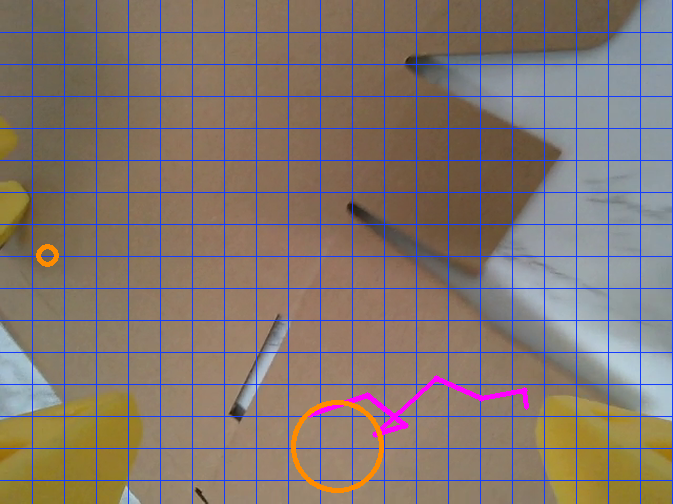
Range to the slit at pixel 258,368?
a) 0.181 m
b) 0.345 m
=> a)
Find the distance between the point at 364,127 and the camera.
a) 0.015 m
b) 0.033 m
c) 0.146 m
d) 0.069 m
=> c)
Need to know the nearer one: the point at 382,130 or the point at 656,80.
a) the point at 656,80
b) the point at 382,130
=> a)
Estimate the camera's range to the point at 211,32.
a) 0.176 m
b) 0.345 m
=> a)
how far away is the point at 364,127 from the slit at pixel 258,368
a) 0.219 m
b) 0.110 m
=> b)
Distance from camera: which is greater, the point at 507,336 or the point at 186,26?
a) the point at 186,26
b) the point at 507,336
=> a)
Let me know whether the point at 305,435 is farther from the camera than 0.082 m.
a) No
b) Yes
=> b)
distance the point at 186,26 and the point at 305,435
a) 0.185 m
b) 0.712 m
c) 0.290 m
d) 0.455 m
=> a)
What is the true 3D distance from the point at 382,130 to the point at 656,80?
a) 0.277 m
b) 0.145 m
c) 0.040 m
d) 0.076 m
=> d)
